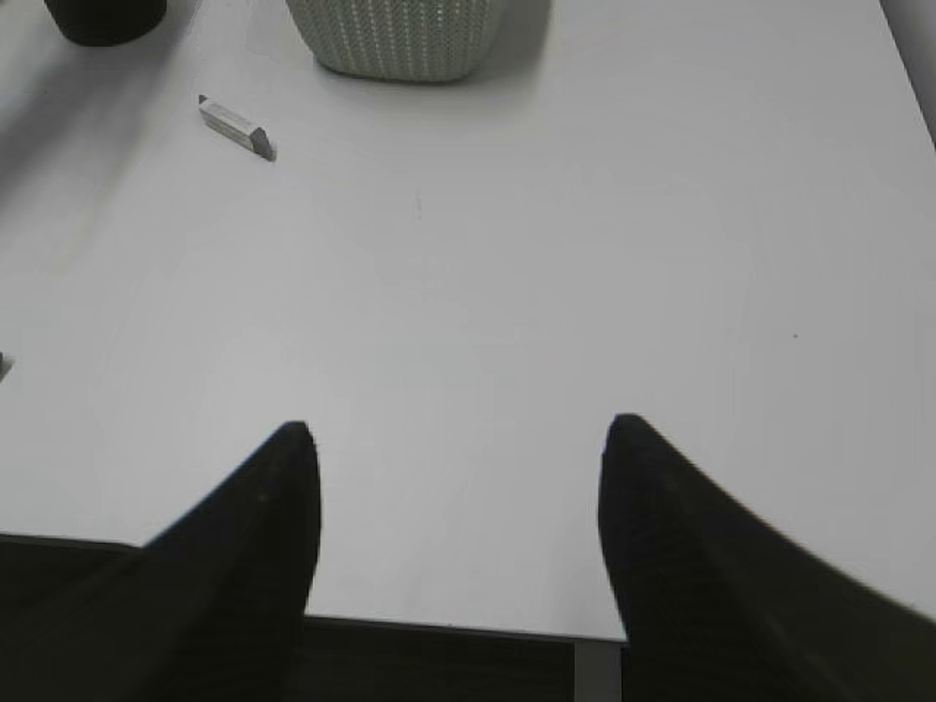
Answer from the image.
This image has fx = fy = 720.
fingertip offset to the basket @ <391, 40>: left by 0.038 m / up by 0.049 m / forward by 0.379 m
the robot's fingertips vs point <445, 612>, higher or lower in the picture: higher
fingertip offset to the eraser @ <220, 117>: left by 0.143 m / up by 0.006 m / forward by 0.362 m
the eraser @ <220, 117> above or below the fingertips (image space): above
